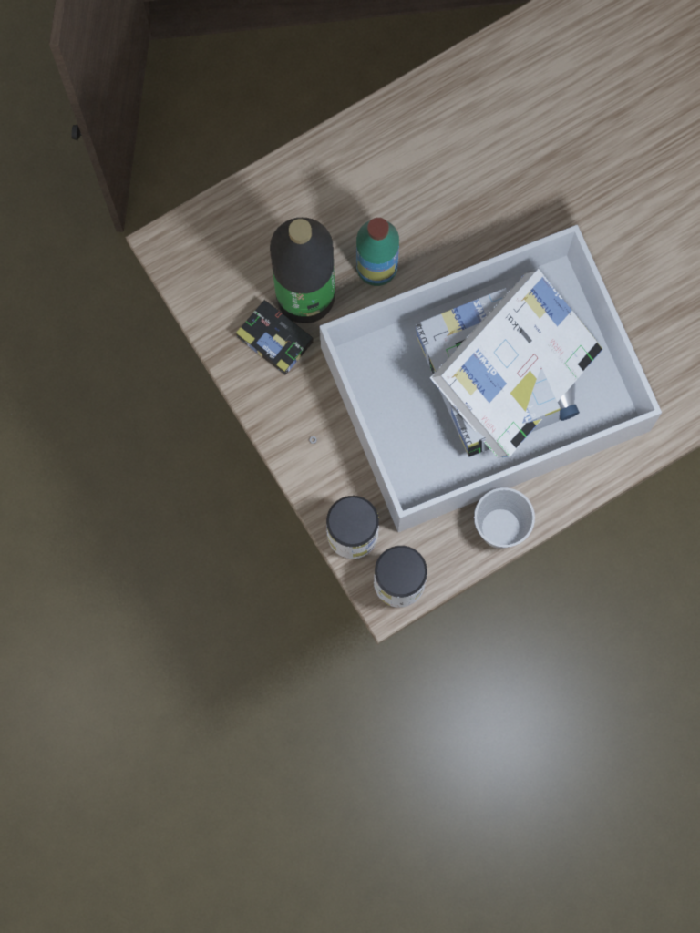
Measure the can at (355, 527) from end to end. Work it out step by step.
Physical size ≈ 7.2 cm
Edges: (326, 527), (377, 527)
Apparent size = 377 - 326 = 51 px
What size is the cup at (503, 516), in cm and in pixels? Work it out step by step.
Physical size ≈ 8.5 cm
Edges: (483, 497), (525, 538)
Apparent size = √((525 - 483)² + (538 - 497)²) = 59 px
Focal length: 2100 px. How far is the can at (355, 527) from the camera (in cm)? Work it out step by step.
Depth = focal length · physical size / apparent size = 2100 · 7.2 / 51 = 296.5 cm
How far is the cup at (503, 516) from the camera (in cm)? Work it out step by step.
Depth = focal length · physical size / apparent size = 2100 · 8.5 / 59 = 302.5 cm
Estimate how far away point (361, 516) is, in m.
2.95
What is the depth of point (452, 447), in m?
3.08
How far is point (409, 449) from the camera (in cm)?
307.6
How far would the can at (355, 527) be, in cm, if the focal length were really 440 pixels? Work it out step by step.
Depth = focal length · physical size / apparent size = 440 · 7.2 / 51 = 62.1 cm
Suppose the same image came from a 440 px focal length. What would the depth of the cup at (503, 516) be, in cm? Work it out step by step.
Depth = focal length · physical size / apparent size = 440 · 8.5 / 59 = 63.4 cm
